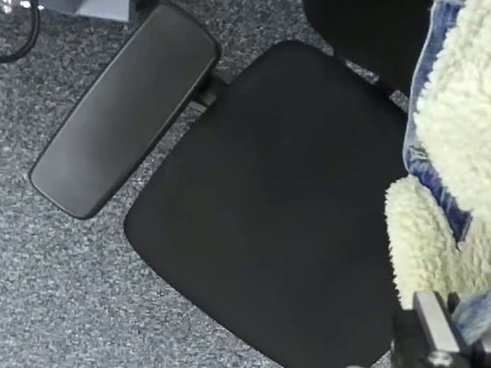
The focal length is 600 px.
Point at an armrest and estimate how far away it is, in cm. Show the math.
Position in the image: (129, 107)
Edges: (53, 202), (197, 23)
Span in pixels = sqrt((197 - 53)^2 + (202 - 23)^2) = 230 px
Real span: about 23.7 cm
Depth = focal length * real span / span in pixels = 600 * 23.7 / 230 = 61.8 cm
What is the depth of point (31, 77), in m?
1.277
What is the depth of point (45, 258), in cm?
139.5
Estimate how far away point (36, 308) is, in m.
1.430
